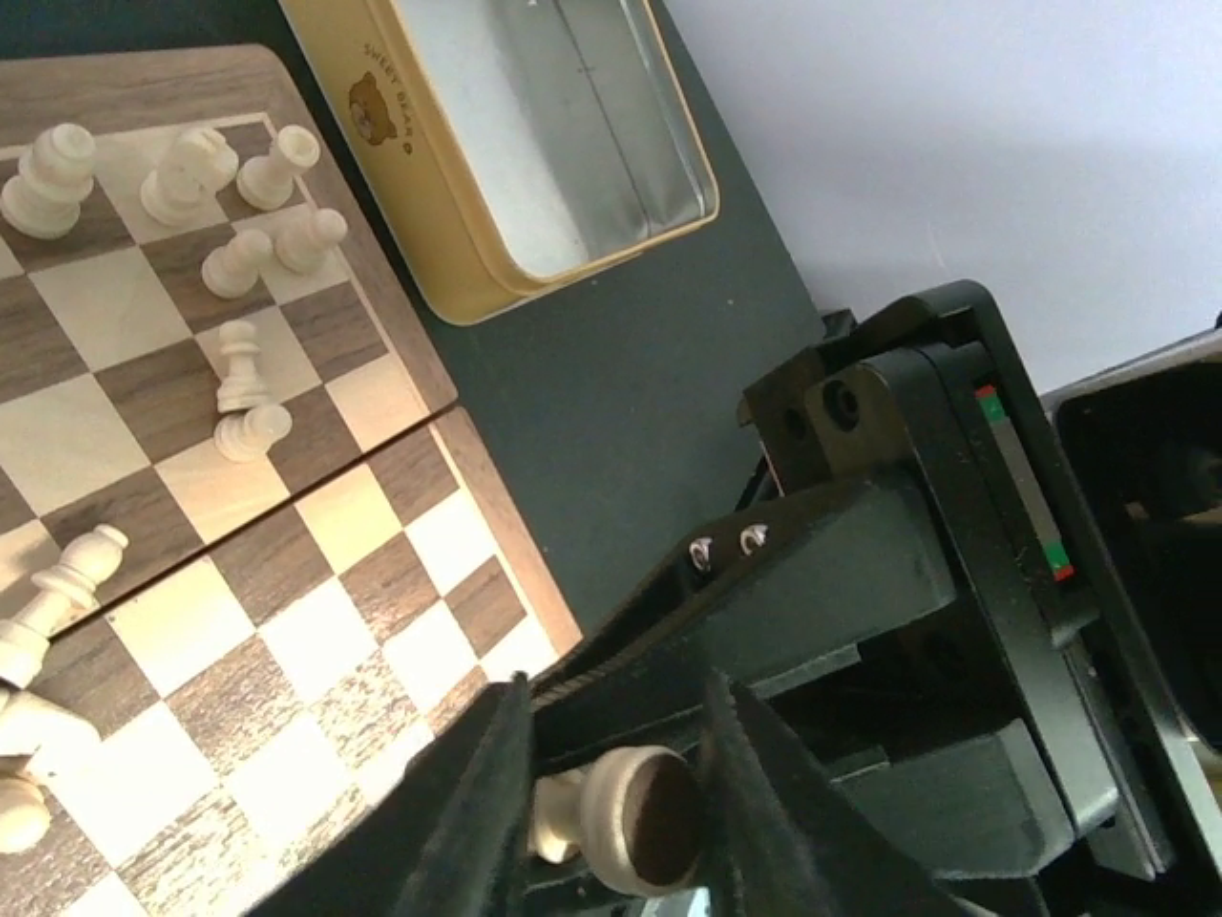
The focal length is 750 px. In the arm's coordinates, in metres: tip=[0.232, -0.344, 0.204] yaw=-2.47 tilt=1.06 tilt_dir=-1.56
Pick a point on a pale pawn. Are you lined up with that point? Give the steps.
Pale pawn: at (41, 199)
Spot straight below the gripper: (610, 722)
Error right in the picture ≈ -0.059 m
Error up in the picture ≈ 0.125 m
Picture right, in the arm's axes = (cos(yaw), sin(yaw)) = (cos(-2.47), sin(-2.47)) = (-0.783, -0.622)
Picture up, in the arm's axes = (-sin(yaw), cos(yaw)) = (0.622, -0.783)
Move = error right × picture right + error up × picture up = -0.059 × (-0.783, -0.622) + 0.125 × (0.622, -0.783) = (0.124, -0.061) m
Target = tip + move = (0.232, -0.344) + (0.124, -0.061) = (0.356, -0.405) m
Length of the move = √(0.124² + (-0.061)²) = 0.138 m
Lined up (within 0.02 m)? 0.138 ≥ 0.02, so no
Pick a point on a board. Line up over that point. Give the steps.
Board: at (264, 688)
Spot straight below the gripper: (610, 722)
Error right in the picture ≈ 0.026 m (measured in the arm's xy plane; from this camera angle, the point appears left of the landing spot)
Error up in the picture ≈ 0.006 m
Picture right, in the arm's axes = (cos(yaw), sin(yaw)) = (cos(-2.47), sin(-2.47)) = (-0.783, -0.622)
Picture up, in the arm's axes = (-sin(yaw), cos(yaw)) = (0.622, -0.783)
Move = error right × picture right + error up × picture up = 0.026 × (-0.783, -0.622) + 0.006 × (0.622, -0.783) = (-0.017, -0.021) m
Target = tip + move = (0.232, -0.344) + (-0.017, -0.021) = (0.215, -0.365) m
Length of the move = √((-0.017)² + (-0.021)²) = 0.027 m
Lined up to begin with (within 0.02 m)? 0.027 ≥ 0.02, so no
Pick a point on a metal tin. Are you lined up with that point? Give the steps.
Metal tin: at (524, 138)
Spot straight below the gripper: (610, 722)
Error right in the picture ≈ 0.126 m (measured in the arm's xy plane; from this camera angle, the point appears left of the landing spot)
Error up in the picture ≈ 0.287 m
Picture right, in the arm's axes = (cos(yaw), sin(yaw)) = (cos(-2.47), sin(-2.47)) = (-0.783, -0.622)
Picture up, in the arm's axes = (-sin(yaw), cos(yaw)) = (0.622, -0.783)
Move = error right × picture right + error up × picture up = 0.126 × (-0.783, -0.622) + 0.287 × (0.622, -0.783) = (0.080, -0.303) m
Target = tip + move = (0.232, -0.344) + (0.080, -0.303) = (0.312, -0.647) m
Length of the move = √(0.080² + (-0.303)²) = 0.313 m
Lined up (within 0.02 m)? 0.313 ≥ 0.02, so no
